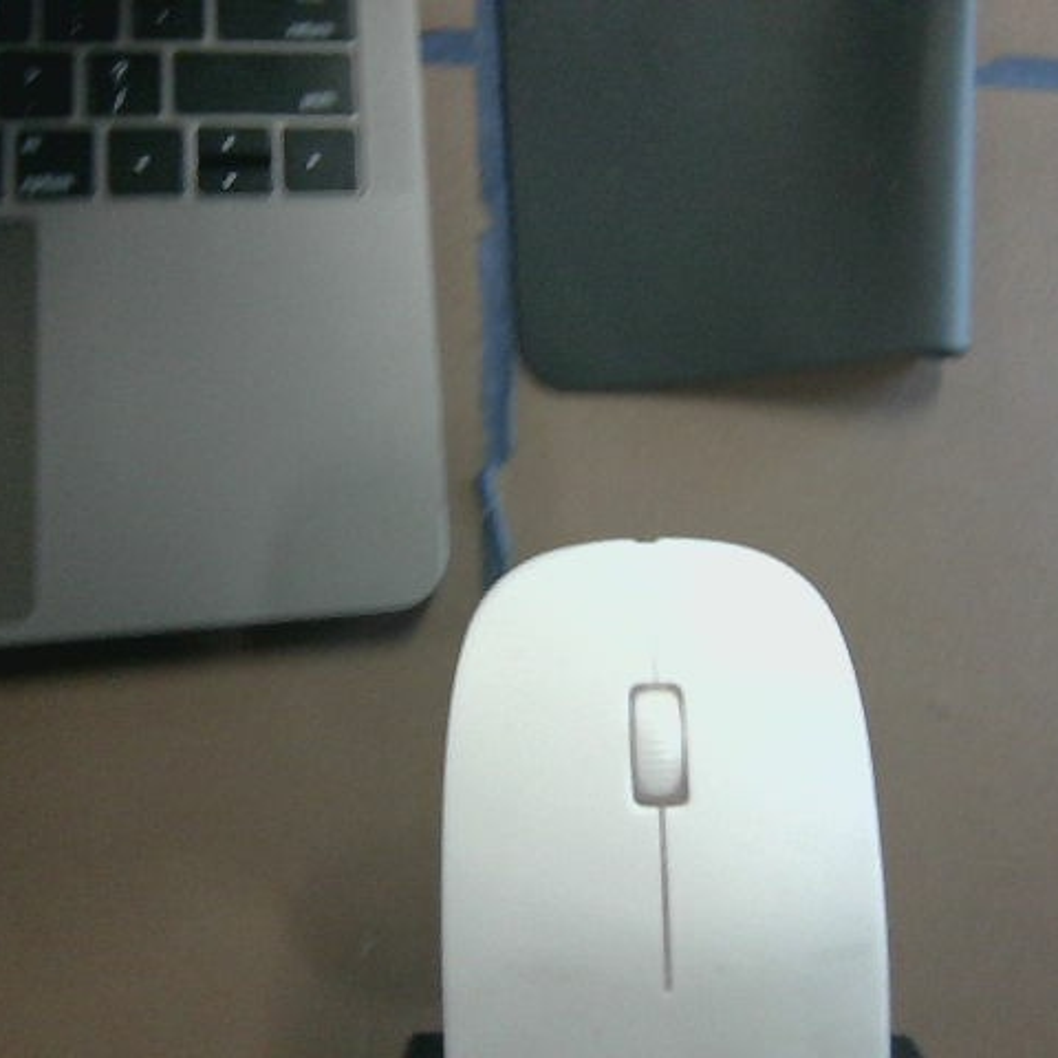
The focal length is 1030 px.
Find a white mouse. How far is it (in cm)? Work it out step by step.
Position in the image: (664, 860)
Opposite edges: (446, 799), (873, 799)
Span in the image = 873 - 446 = 427 px
Actual span ≈ 4.8 cm
Depth = focal length · actual span / span in the image = 1030 · 4.8 / 427 = 11.6 cm
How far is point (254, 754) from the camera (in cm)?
21.9
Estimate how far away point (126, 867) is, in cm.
21.2
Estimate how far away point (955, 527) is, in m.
0.252
